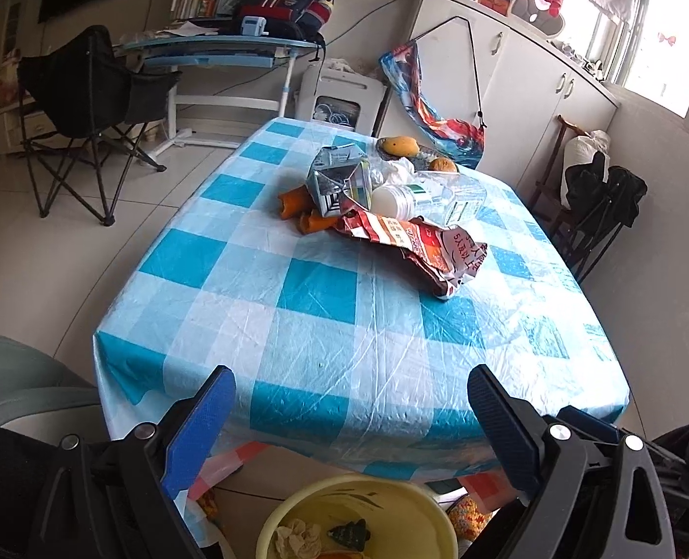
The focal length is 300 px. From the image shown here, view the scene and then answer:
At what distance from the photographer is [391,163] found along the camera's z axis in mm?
301

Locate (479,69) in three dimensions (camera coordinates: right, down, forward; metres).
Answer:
(0.580, -0.917, 0.982)

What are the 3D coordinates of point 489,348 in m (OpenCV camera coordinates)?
(0.116, 0.055, 0.219)

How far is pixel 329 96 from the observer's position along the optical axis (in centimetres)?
113.3

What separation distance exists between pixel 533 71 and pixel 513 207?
1120 millimetres

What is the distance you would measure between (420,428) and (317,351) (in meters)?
0.080

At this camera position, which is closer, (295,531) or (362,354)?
(362,354)

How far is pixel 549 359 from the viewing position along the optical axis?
8.72 inches

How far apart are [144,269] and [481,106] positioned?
142.6 centimetres

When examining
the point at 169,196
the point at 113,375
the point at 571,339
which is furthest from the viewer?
the point at 169,196

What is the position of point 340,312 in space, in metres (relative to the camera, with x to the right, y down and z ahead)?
(-0.003, 0.023, 0.212)

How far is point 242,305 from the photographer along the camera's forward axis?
0.638ft

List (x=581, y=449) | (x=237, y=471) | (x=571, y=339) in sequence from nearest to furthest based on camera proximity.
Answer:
(x=581, y=449) < (x=571, y=339) < (x=237, y=471)

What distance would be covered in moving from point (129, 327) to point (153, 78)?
3.231 ft

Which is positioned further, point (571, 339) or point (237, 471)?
point (237, 471)

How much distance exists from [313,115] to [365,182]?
3.835 feet

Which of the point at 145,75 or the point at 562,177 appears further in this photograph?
the point at 562,177

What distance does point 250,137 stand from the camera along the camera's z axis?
405mm

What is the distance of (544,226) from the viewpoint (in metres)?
1.300

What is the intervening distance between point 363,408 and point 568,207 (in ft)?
4.653

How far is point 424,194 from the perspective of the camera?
0.280 m

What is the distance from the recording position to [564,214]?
1081 millimetres

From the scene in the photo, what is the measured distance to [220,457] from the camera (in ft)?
0.903
